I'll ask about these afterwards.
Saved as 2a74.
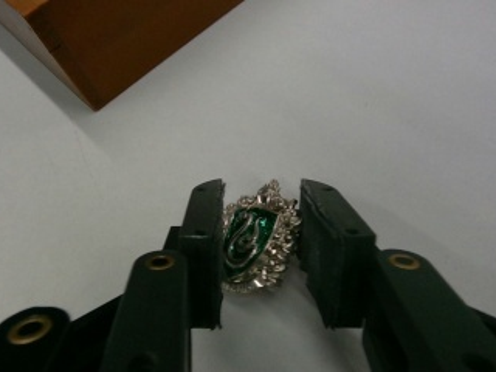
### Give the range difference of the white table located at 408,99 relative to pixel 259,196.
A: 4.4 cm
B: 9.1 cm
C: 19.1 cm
A: 4.4 cm

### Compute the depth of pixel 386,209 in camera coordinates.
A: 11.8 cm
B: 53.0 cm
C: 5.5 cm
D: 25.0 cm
A: 11.8 cm

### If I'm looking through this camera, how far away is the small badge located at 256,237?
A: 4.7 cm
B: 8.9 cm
B: 8.9 cm

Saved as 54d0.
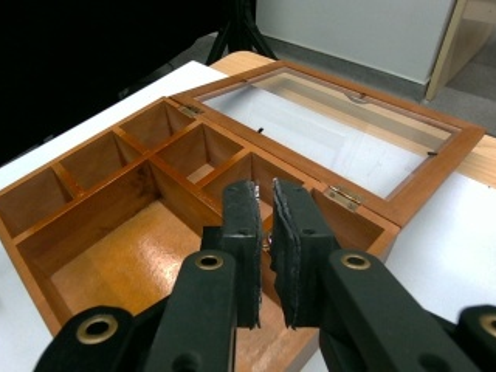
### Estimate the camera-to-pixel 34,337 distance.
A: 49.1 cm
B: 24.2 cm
B: 24.2 cm

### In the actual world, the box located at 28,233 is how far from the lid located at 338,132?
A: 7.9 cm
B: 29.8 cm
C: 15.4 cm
B: 29.8 cm

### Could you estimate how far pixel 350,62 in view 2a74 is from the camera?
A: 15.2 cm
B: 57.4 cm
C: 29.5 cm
A: 15.2 cm

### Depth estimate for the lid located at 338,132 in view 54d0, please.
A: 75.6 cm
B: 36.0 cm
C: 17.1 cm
B: 36.0 cm

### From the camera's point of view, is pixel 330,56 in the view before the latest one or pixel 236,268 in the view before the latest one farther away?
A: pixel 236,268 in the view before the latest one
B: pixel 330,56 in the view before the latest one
B: pixel 330,56 in the view before the latest one

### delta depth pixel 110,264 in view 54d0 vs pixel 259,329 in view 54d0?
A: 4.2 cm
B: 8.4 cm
A: 4.2 cm

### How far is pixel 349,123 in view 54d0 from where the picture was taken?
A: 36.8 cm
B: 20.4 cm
A: 36.8 cm

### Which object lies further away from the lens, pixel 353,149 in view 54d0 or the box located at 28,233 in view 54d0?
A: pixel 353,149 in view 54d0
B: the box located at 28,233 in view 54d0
A: pixel 353,149 in view 54d0

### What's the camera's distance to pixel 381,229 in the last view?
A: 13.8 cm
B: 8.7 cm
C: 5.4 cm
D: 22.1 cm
D: 22.1 cm

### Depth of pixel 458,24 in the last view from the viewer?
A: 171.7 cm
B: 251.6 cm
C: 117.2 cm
C: 117.2 cm

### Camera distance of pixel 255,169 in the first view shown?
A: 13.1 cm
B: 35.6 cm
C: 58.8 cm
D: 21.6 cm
A: 13.1 cm

